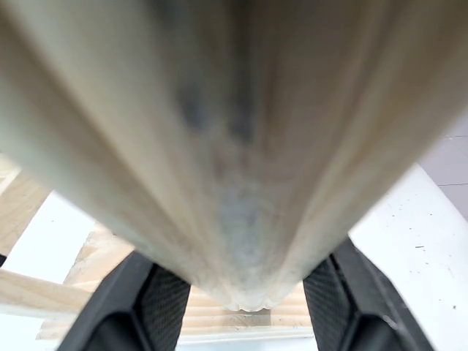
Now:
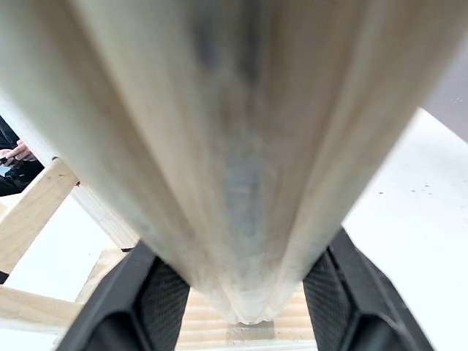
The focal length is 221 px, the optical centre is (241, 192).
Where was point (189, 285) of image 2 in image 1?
on the gripper
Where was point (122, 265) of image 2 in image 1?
on the gripper
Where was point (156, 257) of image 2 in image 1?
on the gripper
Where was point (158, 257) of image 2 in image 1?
on the gripper
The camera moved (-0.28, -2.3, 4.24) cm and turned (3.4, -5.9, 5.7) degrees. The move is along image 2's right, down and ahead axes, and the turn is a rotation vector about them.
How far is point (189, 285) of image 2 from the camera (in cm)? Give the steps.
Match in image 1: it moves with the camera, so can't triangulate
Estimated depth ≈ 8.0 cm
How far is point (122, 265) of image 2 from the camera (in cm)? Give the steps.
Match in image 1: it moves with the camera, so can't triangulate
Estimated depth ≈ 6.3 cm
